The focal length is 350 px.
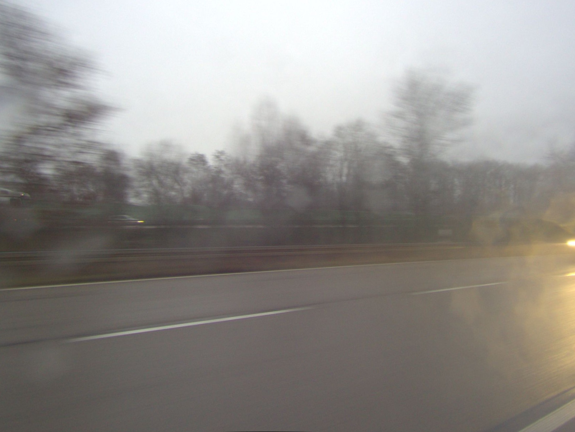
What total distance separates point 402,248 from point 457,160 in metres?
8.63

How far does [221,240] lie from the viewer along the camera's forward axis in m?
10.8

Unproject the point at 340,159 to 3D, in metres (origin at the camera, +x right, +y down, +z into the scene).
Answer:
(4.91, -5.09, 33.56)

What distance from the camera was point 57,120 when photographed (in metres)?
13.8

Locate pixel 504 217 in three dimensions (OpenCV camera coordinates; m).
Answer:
(11.21, 0.08, 18.88)

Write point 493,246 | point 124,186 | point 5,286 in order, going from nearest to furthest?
1. point 5,286
2. point 493,246
3. point 124,186

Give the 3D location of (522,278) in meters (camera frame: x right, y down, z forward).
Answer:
(6.21, 1.59, 9.67)

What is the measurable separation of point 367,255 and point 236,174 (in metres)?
15.9

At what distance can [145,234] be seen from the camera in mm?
31933

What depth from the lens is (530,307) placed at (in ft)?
21.0

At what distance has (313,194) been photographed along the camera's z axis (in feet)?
85.2

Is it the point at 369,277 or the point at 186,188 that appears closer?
the point at 369,277

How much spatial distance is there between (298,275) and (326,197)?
73.4 ft

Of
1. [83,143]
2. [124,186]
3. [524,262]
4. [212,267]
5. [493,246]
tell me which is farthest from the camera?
[124,186]

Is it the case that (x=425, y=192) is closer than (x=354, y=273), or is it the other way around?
(x=354, y=273)

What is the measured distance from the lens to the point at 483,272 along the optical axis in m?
10.6

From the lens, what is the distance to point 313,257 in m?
12.8

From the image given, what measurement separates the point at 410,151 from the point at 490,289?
1367 cm

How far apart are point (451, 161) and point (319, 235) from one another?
11.6 metres

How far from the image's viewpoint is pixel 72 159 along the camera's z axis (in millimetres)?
14696

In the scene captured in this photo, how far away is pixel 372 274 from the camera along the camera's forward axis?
947cm

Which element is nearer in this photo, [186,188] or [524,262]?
[524,262]

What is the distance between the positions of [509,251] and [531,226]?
4203 millimetres
